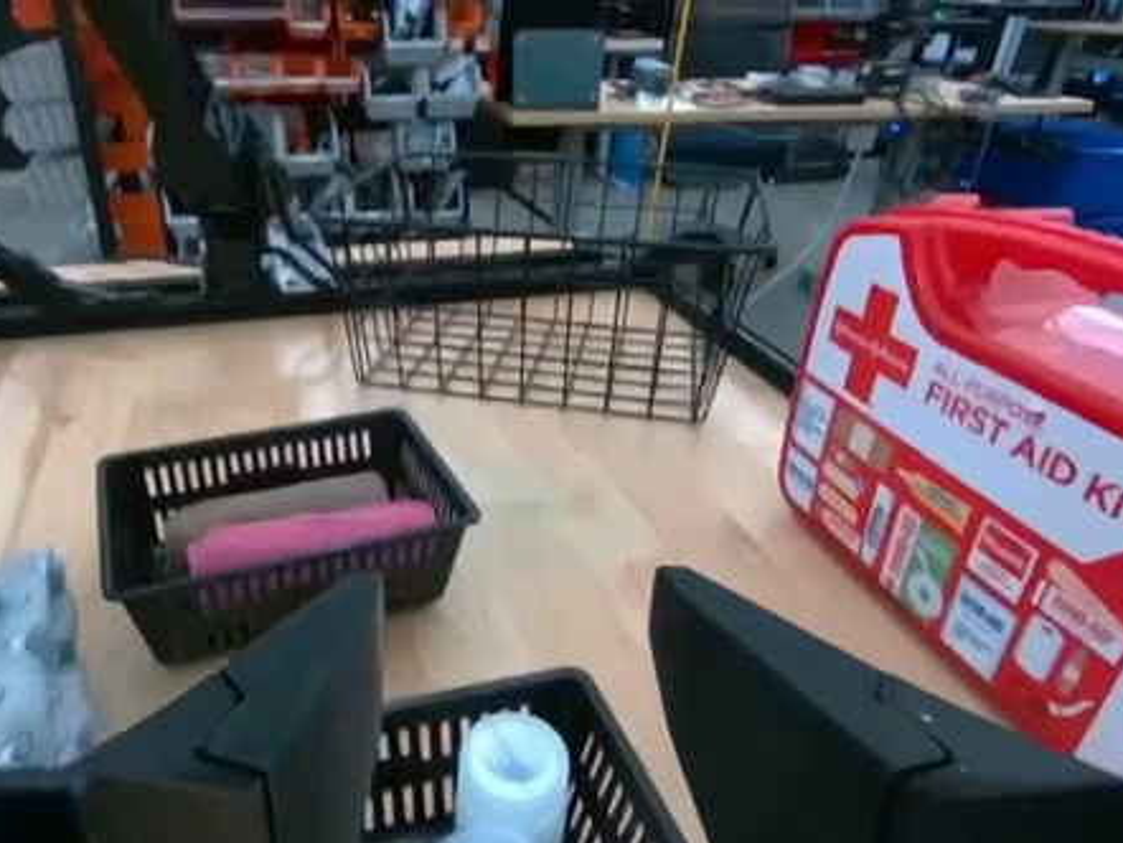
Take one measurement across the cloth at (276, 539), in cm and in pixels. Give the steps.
Real size: about 10.6 cm
Edge pixels: (189, 555), (432, 511)
Apparent size = sqrt((432 - 189)^2 + (555 - 511)^2) = 247 px
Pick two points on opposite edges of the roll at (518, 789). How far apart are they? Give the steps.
Real size: about 3.0 cm
Edge pixels: (459, 784), (565, 793)
Apparent size = sqrt((565 - 459)^2 + (793 - 784)^2) = 106 px
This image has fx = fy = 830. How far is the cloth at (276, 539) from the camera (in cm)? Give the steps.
Distance from the camera = focal length * real size / apparent size = 830 * 10.6 / 247 = 35.6 cm
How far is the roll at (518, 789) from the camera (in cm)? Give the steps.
Distance from the camera = focal length * real size / apparent size = 830 * 3.0 / 106 = 23.5 cm
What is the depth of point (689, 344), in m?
0.657
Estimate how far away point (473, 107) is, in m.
2.323
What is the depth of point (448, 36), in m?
2.214
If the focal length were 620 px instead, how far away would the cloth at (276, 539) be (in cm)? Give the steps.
Distance from the camera = focal length * real size / apparent size = 620 * 10.6 / 247 = 26.6 cm
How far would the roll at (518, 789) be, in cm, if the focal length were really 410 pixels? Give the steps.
Distance from the camera = focal length * real size / apparent size = 410 * 3.0 / 106 = 11.6 cm
